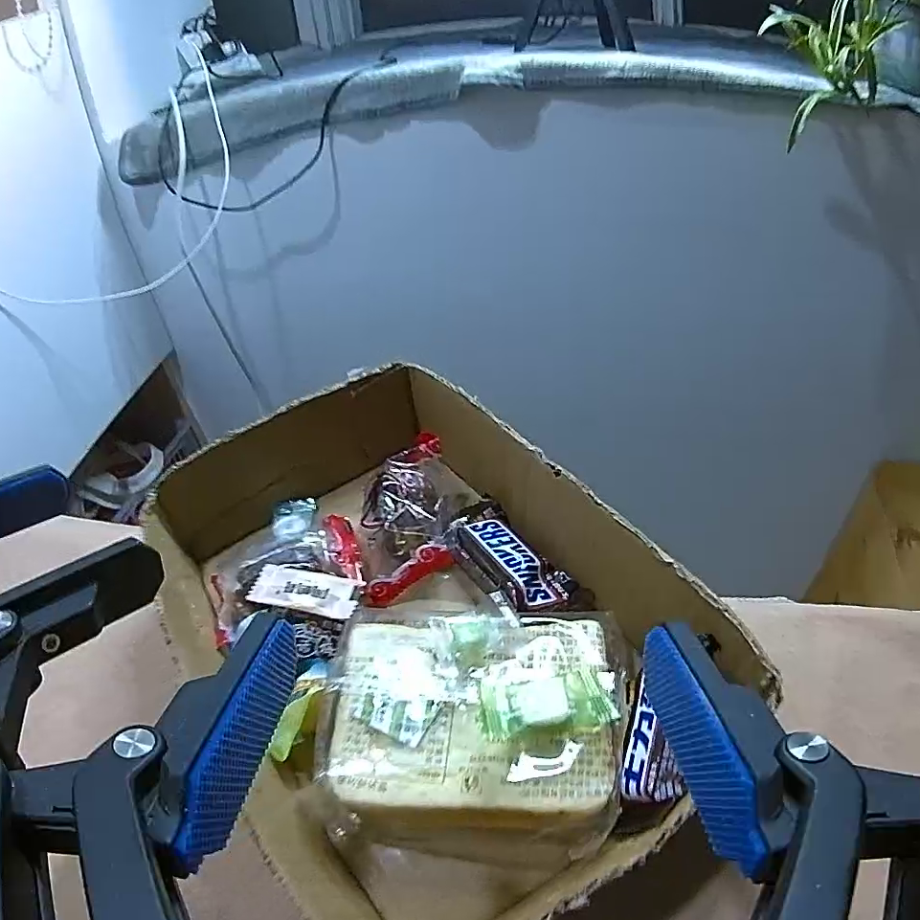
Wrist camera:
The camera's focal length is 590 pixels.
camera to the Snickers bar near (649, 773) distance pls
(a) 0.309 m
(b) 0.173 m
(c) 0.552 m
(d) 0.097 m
b
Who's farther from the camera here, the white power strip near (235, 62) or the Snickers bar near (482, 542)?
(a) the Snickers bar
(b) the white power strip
b
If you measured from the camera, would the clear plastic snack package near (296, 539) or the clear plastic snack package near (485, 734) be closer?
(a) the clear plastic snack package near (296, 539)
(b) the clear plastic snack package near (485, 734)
b
